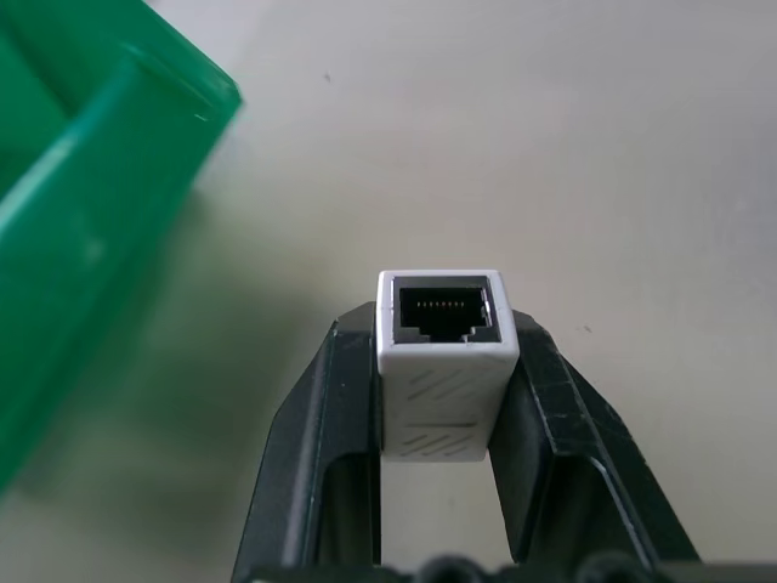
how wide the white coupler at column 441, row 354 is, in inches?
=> 0.8 inches.
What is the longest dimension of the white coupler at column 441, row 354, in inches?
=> 1.3 inches.
